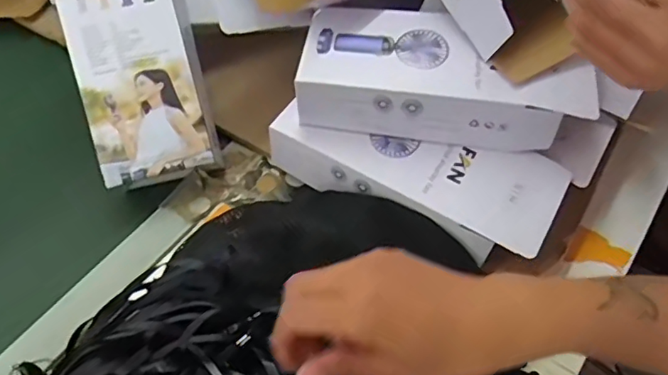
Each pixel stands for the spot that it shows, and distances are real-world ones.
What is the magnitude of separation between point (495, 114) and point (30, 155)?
48.5 centimetres

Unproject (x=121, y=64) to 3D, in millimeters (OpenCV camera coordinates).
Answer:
(-190, -110, 510)

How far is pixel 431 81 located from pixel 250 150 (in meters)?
0.210

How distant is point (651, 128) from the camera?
1.665ft

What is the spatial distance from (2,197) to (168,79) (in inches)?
8.90

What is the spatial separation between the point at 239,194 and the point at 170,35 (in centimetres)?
15.9

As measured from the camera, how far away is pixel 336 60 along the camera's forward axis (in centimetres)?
46.8

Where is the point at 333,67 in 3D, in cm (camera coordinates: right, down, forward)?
(0.1, -9.9, 46.2)

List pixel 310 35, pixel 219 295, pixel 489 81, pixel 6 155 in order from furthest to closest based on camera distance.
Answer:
1. pixel 6 155
2. pixel 310 35
3. pixel 489 81
4. pixel 219 295

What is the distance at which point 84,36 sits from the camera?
1.672ft

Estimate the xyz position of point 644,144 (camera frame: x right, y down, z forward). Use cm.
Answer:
(30.4, -4.2, 52.2)

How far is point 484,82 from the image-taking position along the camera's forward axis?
45.1cm

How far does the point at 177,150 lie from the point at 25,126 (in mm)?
234

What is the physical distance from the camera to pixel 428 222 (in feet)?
1.527

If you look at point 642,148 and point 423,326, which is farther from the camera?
point 642,148

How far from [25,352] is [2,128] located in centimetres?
28.0

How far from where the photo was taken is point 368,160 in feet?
1.570

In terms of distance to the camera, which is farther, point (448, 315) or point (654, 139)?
point (654, 139)

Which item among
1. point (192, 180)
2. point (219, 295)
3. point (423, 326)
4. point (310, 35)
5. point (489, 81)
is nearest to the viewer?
point (423, 326)

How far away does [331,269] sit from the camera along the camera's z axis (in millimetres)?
288

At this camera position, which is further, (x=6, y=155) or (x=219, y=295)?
(x=6, y=155)

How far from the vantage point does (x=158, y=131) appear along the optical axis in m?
0.506

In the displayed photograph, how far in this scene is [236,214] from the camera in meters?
0.481
